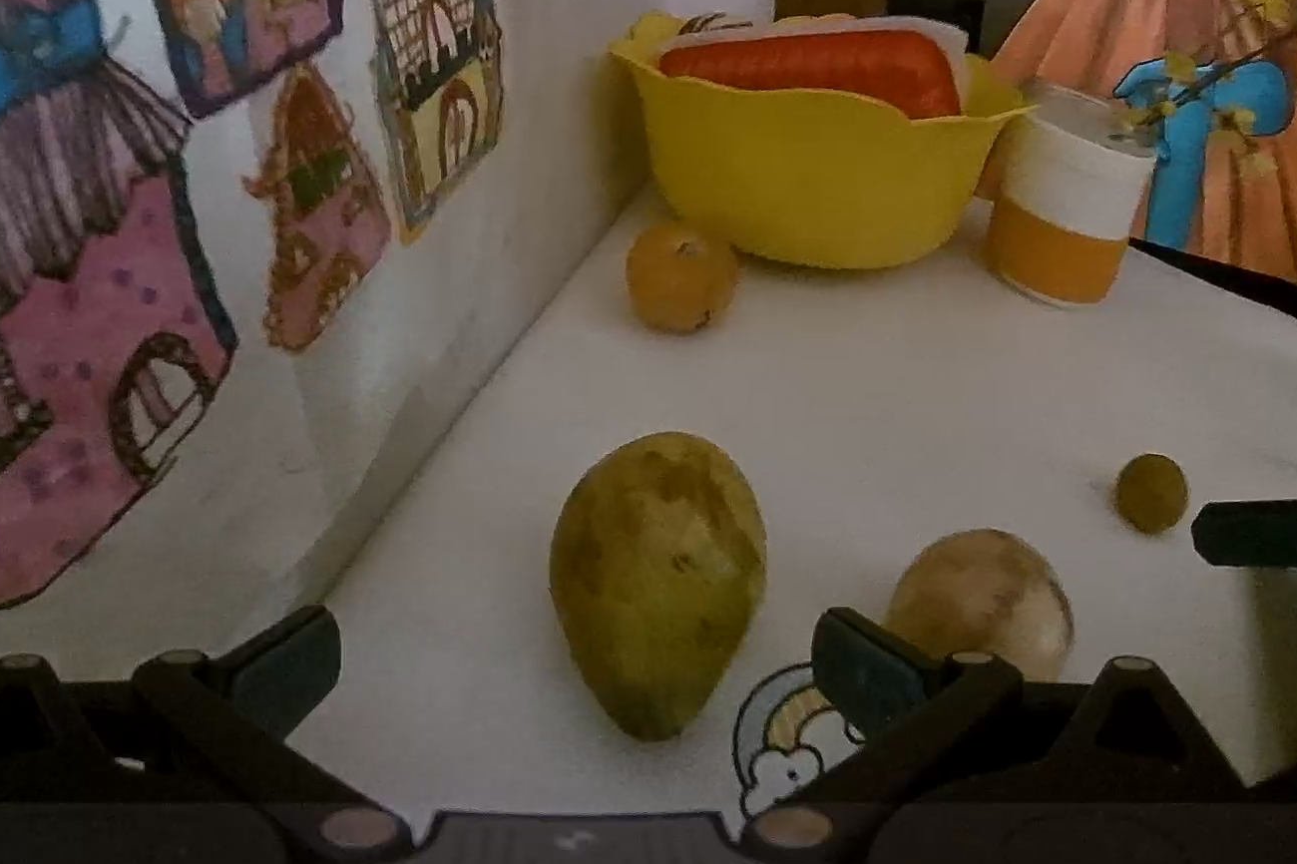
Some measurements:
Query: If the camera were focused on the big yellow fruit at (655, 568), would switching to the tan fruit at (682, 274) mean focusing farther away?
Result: yes
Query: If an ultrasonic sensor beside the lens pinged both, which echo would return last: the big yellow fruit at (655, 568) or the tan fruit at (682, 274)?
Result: the tan fruit
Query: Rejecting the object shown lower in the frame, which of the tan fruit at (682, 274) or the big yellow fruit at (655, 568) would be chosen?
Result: the tan fruit
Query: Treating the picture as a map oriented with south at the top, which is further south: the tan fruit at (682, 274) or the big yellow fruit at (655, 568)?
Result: the tan fruit
